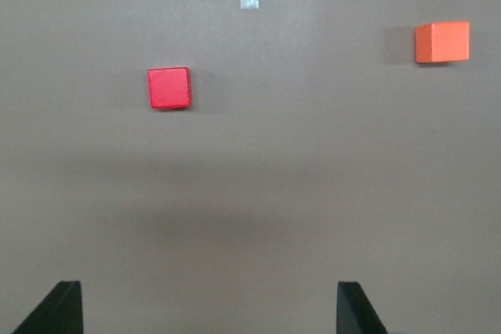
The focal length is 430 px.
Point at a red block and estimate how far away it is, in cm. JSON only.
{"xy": [169, 89], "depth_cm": 53.1}
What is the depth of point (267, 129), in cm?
59.2
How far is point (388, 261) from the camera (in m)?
0.63
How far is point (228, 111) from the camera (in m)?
0.59
